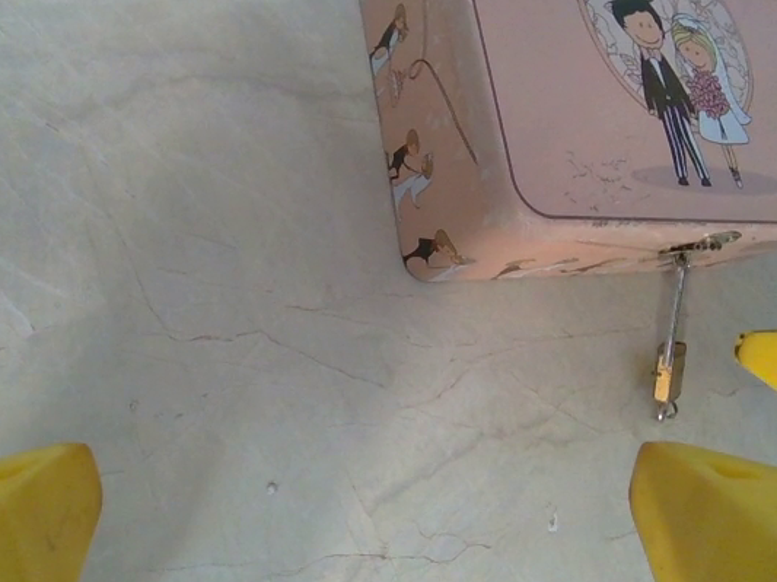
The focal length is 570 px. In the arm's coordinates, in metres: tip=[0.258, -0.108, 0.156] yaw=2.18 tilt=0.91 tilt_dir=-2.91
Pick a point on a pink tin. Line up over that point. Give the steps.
Pink tin: pixel (604, 99)
Spot straight below the gripper: (201, 478)
Gap right in the picture ≈ 0.133 m
Gap up in the picture ≈ 0.145 m
Picture right, in the arm's axes = (cos(yaw), sin(yaw)) = (cos(2.18), sin(2.18)) = (-0.572, 0.820)
Picture up, in the arm's axes = (-sin(yaw), cos(yaw)) = (-0.820, -0.572)
Move = gap right × picture right + gap up × picture up = 0.133 × (-0.572, 0.820) + 0.145 × (-0.820, -0.572) = (-0.195, 0.026) m
Goal = tip + move = (0.258, -0.108) + (-0.195, 0.026) = (0.063, -0.082) m
Distance to move = √((-0.195)² + 0.026²) = 0.197 m
Lined up to begin with (within 0.02 m)? 0.197 ≥ 0.02, so no
